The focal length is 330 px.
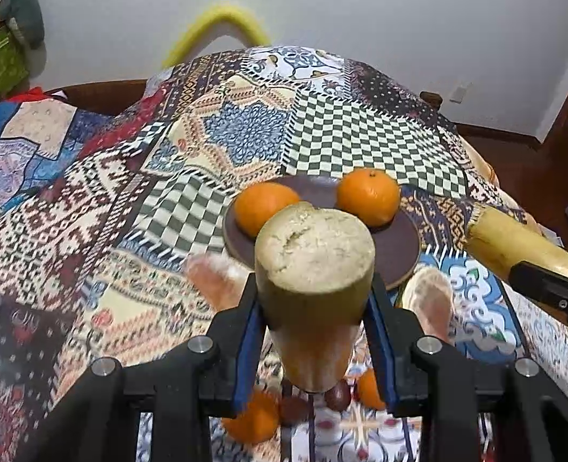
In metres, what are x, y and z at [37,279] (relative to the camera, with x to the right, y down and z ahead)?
(-0.235, 0.052, 0.247)

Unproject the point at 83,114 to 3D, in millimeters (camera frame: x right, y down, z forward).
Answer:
(-543, -290, 720)

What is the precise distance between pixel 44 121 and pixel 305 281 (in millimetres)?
890

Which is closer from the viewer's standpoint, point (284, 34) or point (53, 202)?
point (53, 202)

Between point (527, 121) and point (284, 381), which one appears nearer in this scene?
point (284, 381)

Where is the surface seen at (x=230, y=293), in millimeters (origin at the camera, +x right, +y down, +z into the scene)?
(-40, 47, 245)

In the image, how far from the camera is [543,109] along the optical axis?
1.607 meters

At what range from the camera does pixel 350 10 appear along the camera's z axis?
1.153m

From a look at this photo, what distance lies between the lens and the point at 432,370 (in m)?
0.068

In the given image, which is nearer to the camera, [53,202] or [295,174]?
[53,202]

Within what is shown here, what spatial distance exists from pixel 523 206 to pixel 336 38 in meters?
1.254

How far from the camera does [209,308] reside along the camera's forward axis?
0.830ft

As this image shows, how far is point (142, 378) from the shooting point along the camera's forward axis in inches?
2.84

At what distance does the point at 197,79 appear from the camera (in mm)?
538

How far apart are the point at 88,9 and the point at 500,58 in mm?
2065

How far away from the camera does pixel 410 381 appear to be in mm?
68

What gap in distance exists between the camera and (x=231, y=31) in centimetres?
117.1

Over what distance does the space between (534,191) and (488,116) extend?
54.8 cm

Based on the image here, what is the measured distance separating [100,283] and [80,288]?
23mm

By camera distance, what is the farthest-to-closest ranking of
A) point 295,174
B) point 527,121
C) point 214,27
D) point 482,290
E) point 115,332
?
point 527,121 → point 214,27 → point 295,174 → point 482,290 → point 115,332

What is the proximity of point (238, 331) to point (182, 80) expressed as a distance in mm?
587

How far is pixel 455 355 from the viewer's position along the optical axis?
0.229 ft

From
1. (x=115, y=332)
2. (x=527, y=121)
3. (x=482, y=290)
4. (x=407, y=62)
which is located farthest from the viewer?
(x=527, y=121)
